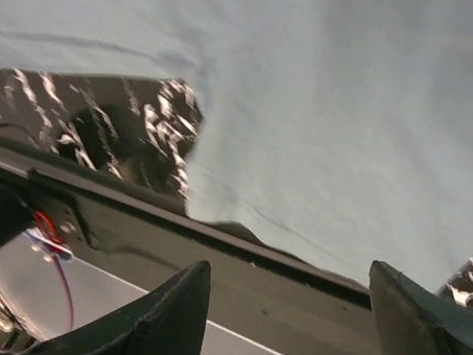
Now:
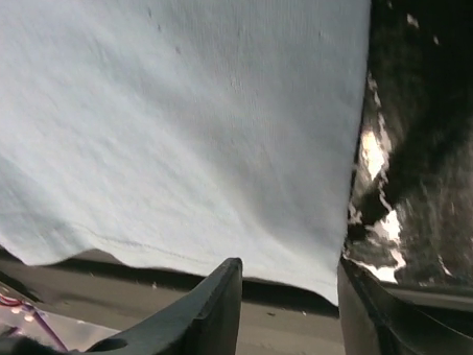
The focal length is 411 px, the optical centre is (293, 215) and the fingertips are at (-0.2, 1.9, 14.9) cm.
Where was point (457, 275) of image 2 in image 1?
out of view
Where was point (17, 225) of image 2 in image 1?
[214, 188]
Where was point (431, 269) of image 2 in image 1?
out of view
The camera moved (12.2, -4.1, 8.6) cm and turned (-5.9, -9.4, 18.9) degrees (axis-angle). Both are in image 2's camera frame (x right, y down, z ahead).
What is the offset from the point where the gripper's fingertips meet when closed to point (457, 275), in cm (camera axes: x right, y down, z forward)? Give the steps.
Match in image 1: out of view, so can't triangulate
Depth ≈ 14.4 cm
Right of the camera = (x - centre x) × depth / focal length = (457 - 293) × 14.4 / 411 = 5.7 cm
Down from the camera = (y - centre y) × depth / focal length = (275 - 215) × 14.4 / 411 = 2.1 cm
From the fingertips = (right, down, depth) - fingertips = (5.7, 2.1, 14.4) - (-0.2, 1.9, 14.9) = (5.9, 0.2, -0.5) cm
Is that point where the fingertips would close? no
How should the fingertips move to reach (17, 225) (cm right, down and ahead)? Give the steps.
Match in image 1: (214, 188)
Lens distortion: small
Corrected for the turn = (214, 188) rotated by (5.9, 9.4, -18.9) degrees = (270, 163)
Parallax in x = 270 - 17 = 253 px
Pixels from centre = 270 - 293 = -23 px
Depth = (focal length × move right - pixels from centre × move ahead) / parallax = (411 × 12.2 - (-23) × 8.6) / 253 = (5014.2 - (-197.8)) / 253 = 5212 / 253 = 20.6 cm
Right of the camera ≈ -14.1 cm
Down from the camera ≈ 0.5 cm
From the fingertips = (right, down, depth) - fingertips = (-14.1, 0.5, 20.6) - (-0.2, 1.9, 14.9) = (-13.9, -1.4, 5.7) cm
Is that point where the fingertips would close? no
